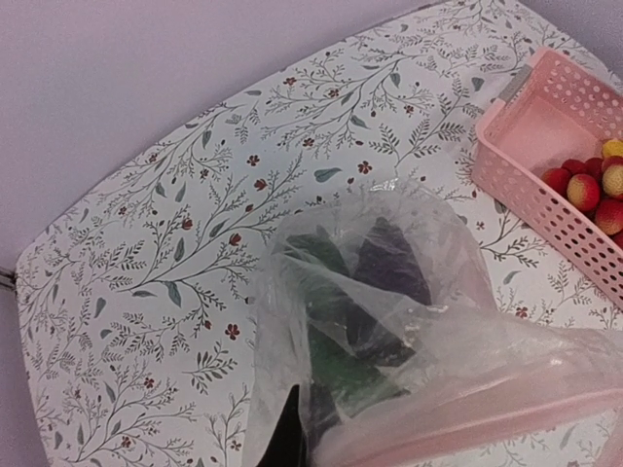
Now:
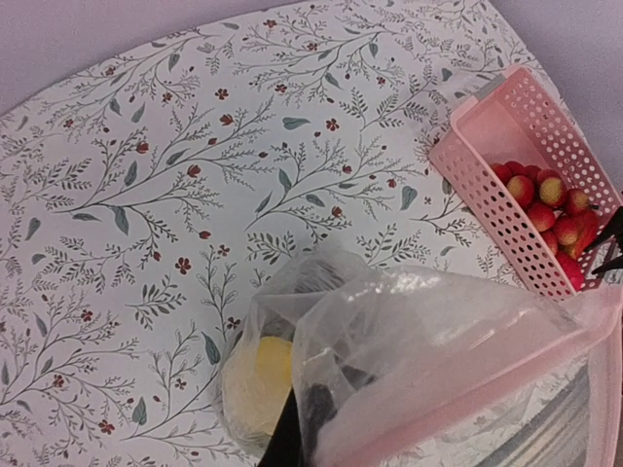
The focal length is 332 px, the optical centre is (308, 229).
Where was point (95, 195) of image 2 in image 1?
[150, 272]
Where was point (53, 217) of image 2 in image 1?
[116, 296]
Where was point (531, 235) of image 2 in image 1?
[600, 241]
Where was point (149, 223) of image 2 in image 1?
[199, 294]
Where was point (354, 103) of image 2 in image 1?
[385, 140]
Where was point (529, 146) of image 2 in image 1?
[585, 135]
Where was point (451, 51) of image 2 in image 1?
[477, 57]
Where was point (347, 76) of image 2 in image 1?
[372, 114]
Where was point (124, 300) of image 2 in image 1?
[181, 367]
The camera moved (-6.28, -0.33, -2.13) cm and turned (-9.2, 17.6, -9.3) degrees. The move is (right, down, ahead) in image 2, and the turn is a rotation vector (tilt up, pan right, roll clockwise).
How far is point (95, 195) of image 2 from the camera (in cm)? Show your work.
Same point in image 1: (150, 272)
Lens distortion: too large to triangulate
Depth ~ 33.0 cm
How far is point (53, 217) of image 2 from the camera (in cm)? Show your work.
Same point in image 1: (116, 296)
Lens distortion: too large to triangulate
Depth ~ 31.6 cm
